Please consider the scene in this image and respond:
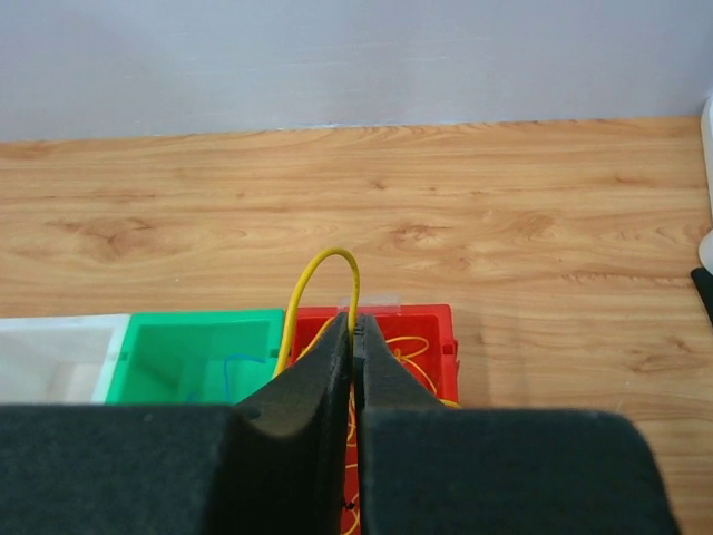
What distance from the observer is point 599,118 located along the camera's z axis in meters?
0.510

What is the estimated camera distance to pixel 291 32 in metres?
0.460

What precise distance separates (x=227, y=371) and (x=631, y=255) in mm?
373

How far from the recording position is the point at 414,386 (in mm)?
89

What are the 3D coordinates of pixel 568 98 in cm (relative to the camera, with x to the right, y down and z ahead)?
(22.4, -17.8, 49.2)

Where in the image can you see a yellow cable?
(299,290)

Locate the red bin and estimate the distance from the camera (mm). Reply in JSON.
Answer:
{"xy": [442, 323], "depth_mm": 330}

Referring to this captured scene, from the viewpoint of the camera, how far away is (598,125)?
50.5cm

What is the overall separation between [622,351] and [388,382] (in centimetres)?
36.1

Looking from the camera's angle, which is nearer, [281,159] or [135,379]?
[135,379]

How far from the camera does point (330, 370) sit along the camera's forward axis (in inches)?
3.86

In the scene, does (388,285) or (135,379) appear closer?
(135,379)

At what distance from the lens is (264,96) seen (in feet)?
1.731

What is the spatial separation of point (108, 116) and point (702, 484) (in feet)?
2.216

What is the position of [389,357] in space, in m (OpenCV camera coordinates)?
(0.007, 0.020, 0.107)

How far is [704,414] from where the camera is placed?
13.67 inches

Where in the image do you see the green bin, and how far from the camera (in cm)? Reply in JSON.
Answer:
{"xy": [147, 334], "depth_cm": 36.7}

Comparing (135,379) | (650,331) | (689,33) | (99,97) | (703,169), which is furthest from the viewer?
(99,97)

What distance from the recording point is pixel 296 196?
20.12 inches

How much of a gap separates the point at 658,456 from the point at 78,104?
0.669 m
